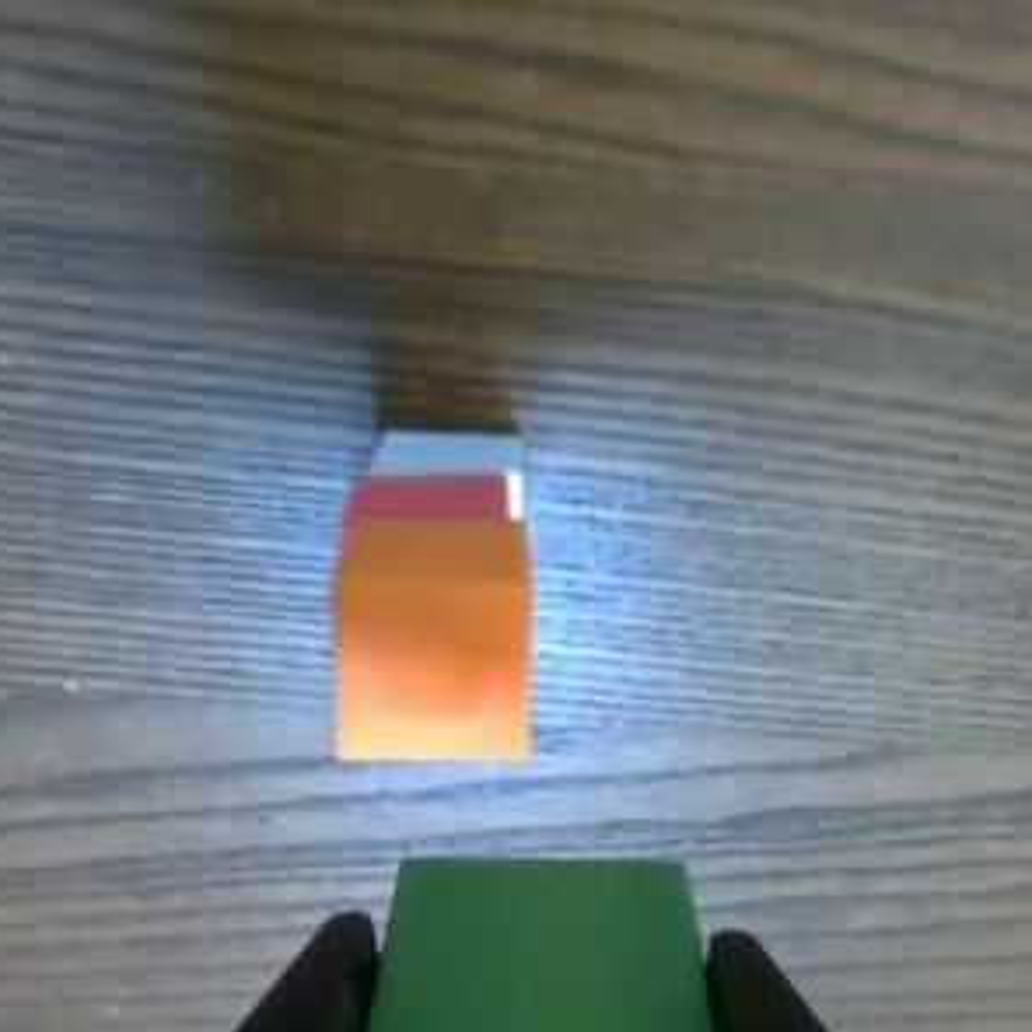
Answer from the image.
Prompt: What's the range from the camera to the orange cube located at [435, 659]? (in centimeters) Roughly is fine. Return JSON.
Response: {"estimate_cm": 15}

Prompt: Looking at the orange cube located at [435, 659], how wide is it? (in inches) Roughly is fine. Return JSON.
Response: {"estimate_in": 1}

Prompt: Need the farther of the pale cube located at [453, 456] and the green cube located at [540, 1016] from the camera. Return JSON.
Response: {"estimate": "pale cube"}

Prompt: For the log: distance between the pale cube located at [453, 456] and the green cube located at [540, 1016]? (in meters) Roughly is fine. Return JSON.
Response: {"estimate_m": 0.13}

